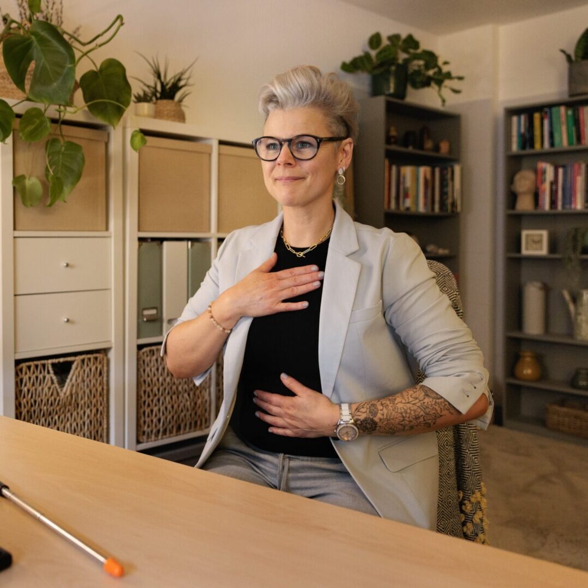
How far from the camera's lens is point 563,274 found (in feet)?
14.3

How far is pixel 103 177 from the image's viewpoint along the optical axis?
106 inches

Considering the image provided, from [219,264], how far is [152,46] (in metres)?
2.04

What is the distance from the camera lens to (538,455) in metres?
3.76

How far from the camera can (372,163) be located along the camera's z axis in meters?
4.17

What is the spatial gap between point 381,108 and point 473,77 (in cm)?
101

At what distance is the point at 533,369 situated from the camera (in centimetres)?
432

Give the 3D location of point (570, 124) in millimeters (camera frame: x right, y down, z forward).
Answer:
(1712, -1051, 4074)

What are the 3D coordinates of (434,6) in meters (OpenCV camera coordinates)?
(0.91, -1.86, 4.25)

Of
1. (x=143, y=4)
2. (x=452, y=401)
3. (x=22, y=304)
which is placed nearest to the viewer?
(x=452, y=401)

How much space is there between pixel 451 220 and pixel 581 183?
0.94 m

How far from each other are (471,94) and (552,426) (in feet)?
7.76

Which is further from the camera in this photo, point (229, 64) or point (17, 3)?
point (229, 64)

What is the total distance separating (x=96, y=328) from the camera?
8.95ft

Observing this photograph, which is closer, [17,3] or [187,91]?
[17,3]

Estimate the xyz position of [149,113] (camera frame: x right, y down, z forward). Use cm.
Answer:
(-65, -81, 296)

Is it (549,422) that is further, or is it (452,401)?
(549,422)

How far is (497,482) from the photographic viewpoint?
3.32m

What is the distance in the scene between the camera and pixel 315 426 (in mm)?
1402

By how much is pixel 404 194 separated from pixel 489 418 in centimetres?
301

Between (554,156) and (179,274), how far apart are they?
2749 millimetres

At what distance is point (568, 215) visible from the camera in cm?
432

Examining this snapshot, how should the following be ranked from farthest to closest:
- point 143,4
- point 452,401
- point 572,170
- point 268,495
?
point 572,170, point 143,4, point 452,401, point 268,495
